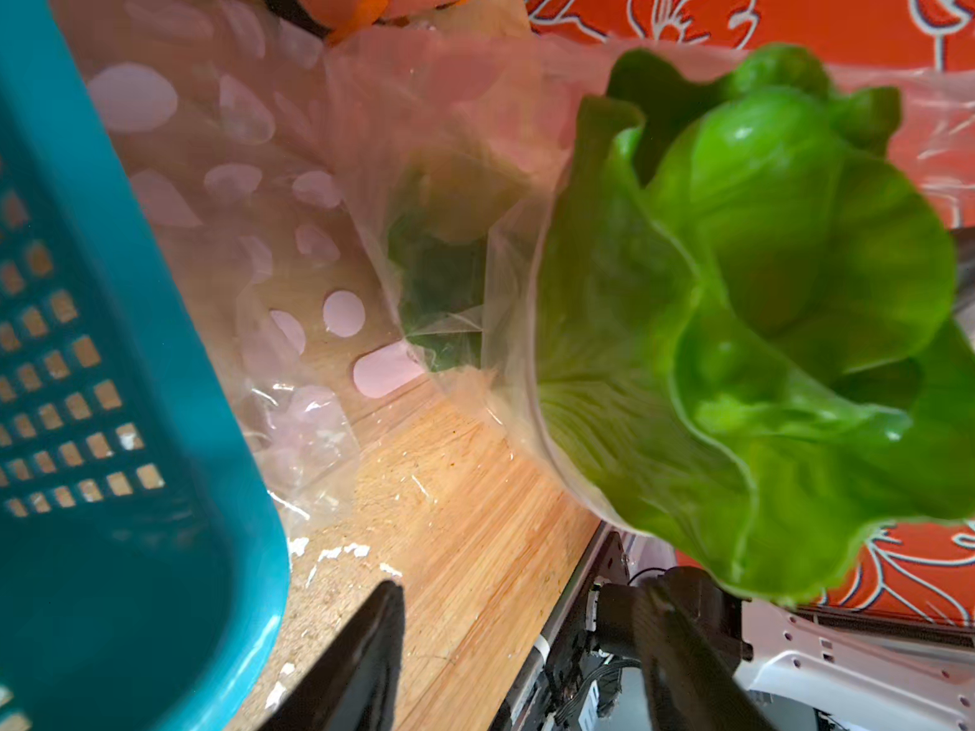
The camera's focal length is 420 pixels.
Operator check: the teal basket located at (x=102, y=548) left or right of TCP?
Relative to my fingers, the teal basket located at (x=102, y=548) is on my left.

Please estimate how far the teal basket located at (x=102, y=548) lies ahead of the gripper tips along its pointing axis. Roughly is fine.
The gripper's remaining advance to be level with the teal basket located at (x=102, y=548) is 2 centimeters.

